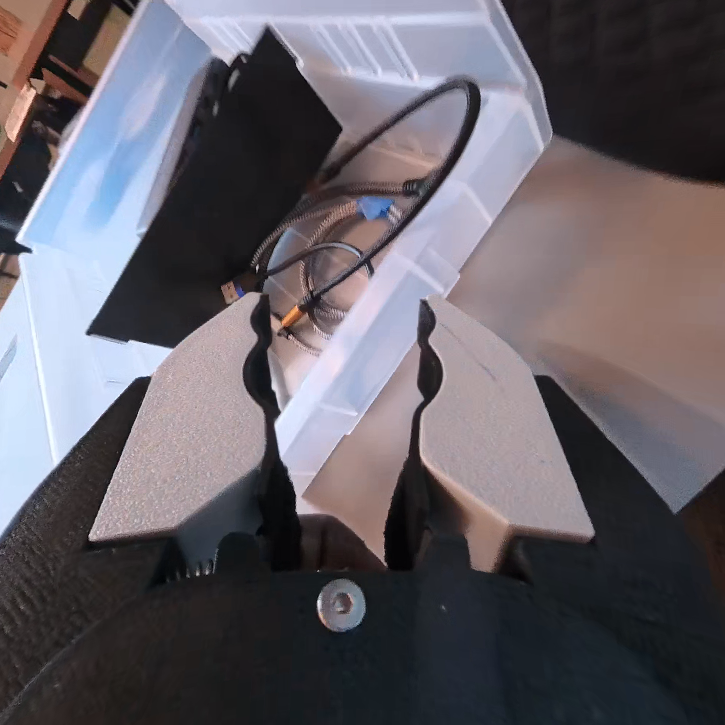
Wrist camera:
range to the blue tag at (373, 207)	209 millimetres
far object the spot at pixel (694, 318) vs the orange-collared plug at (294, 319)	The orange-collared plug at (294, 319)
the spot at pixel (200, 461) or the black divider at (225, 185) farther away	The black divider at (225, 185)
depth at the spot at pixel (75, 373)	197 millimetres
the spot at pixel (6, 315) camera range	609 millimetres
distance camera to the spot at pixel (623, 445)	140 millimetres
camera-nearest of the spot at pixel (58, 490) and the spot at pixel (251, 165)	The spot at pixel (58, 490)
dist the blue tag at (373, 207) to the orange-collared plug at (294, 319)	75 millimetres
